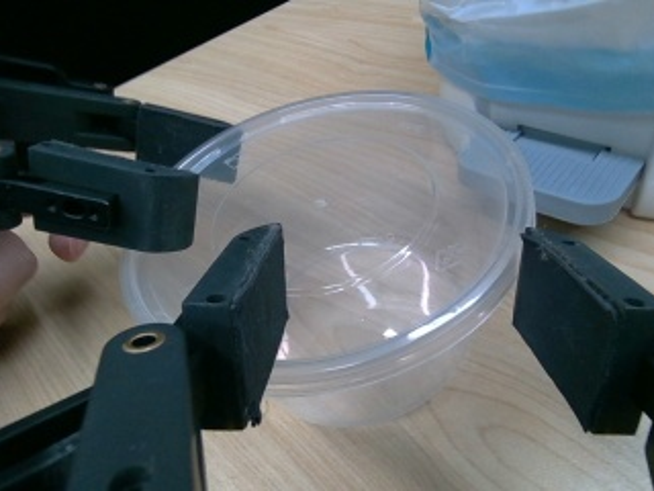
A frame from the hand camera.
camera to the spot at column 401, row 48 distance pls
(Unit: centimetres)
35.4cm

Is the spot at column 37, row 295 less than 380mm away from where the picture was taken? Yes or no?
yes

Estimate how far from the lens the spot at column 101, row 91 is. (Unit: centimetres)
18.6cm

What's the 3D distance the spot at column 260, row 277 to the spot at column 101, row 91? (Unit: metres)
0.145m

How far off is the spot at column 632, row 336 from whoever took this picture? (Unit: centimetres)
6.7cm

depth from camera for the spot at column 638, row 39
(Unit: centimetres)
12.4cm

